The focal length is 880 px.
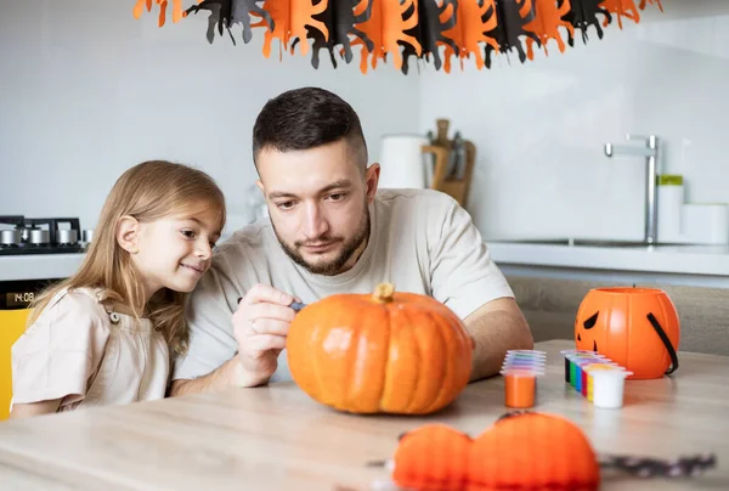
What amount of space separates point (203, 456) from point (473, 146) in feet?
9.58

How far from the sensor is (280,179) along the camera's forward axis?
1.55 meters

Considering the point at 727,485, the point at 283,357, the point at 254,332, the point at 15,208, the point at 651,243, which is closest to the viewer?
the point at 727,485

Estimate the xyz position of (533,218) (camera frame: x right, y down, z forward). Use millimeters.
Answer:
(704, -114, 3643)

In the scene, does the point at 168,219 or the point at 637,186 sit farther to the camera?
the point at 637,186

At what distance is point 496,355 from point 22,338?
85cm

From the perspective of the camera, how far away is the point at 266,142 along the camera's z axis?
158 cm

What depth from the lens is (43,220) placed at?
235 centimetres

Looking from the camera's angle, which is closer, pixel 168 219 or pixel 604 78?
pixel 168 219

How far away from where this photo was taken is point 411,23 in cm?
123

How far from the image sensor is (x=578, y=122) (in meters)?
3.50

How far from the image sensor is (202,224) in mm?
1767

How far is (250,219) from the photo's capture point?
3186mm

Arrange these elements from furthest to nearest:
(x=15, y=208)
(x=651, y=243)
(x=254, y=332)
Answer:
1. (x=651, y=243)
2. (x=15, y=208)
3. (x=254, y=332)

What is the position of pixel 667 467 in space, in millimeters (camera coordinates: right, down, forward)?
(287, 210, 832)

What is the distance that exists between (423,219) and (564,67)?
6.29 feet

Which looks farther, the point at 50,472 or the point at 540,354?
the point at 540,354

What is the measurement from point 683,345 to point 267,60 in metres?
1.81

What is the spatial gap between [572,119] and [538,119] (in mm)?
156

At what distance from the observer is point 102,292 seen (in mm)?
1658

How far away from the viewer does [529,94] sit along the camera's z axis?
3.65 metres

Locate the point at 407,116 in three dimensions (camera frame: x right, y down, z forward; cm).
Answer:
(19, -58, 394)

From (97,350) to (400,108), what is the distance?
2.51 metres
